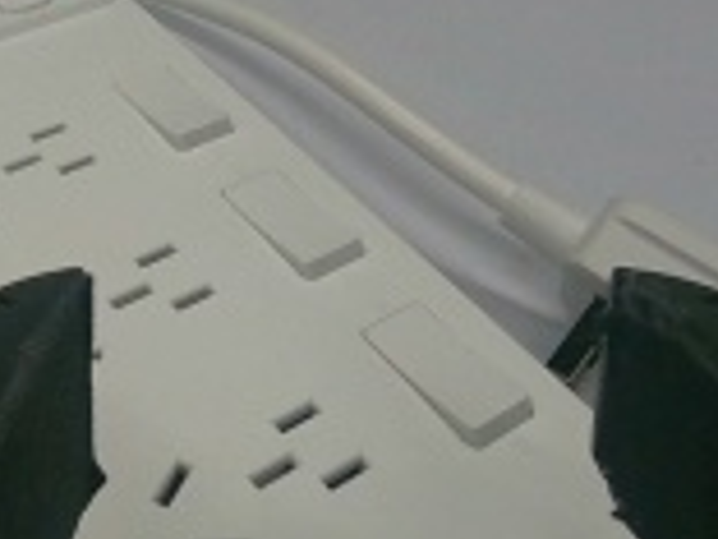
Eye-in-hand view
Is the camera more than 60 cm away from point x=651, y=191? Nope
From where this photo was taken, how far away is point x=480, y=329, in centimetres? Maybe 17.9 cm.
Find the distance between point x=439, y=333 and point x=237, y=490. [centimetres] I'd say 4.7 cm.
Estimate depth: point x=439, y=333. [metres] Roughly 0.176 m from the viewpoint.
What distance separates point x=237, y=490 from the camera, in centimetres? 15.1 cm or so.
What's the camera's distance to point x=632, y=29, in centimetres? Maybe 30.3 cm.
